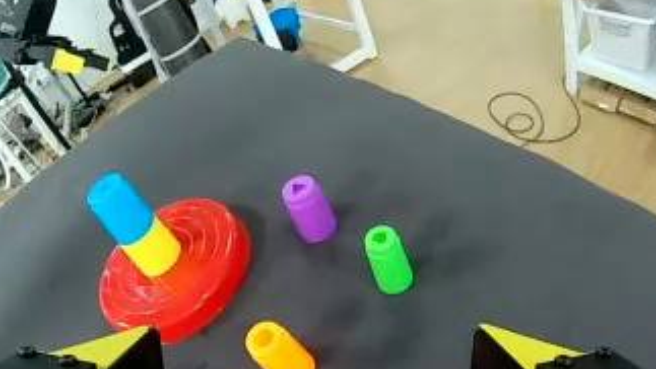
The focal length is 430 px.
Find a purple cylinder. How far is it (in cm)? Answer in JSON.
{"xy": [303, 197], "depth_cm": 36.4}
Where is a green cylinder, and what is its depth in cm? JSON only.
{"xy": [392, 276], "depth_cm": 31.3}
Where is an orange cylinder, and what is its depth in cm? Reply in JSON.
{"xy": [285, 359], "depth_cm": 26.6}
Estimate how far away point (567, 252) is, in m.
0.293
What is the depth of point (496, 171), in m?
0.380
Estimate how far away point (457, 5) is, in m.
2.288
